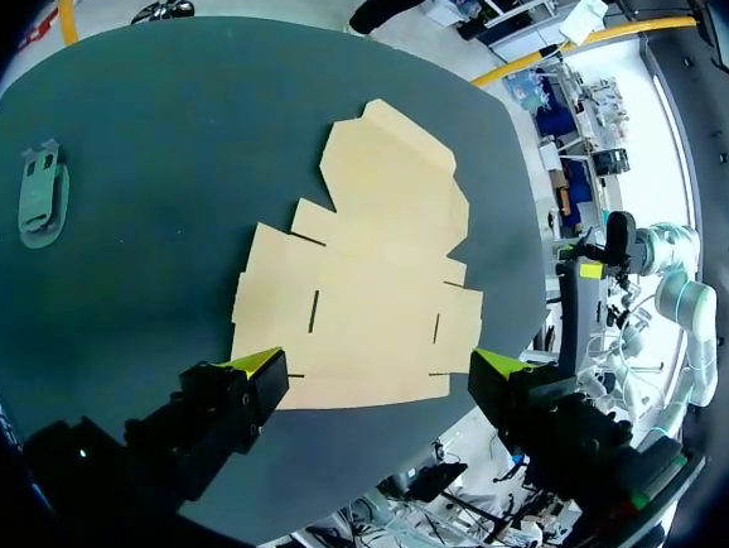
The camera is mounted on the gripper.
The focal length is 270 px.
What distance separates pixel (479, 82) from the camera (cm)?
76.3
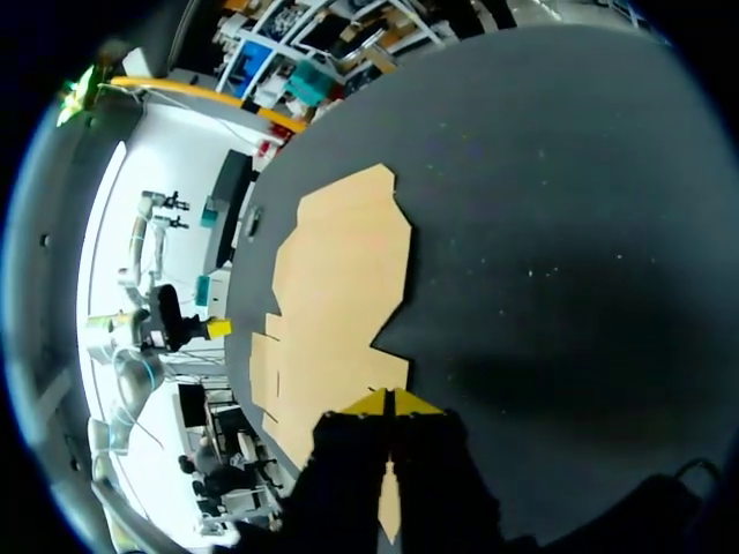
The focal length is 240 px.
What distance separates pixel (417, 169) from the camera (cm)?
20.1
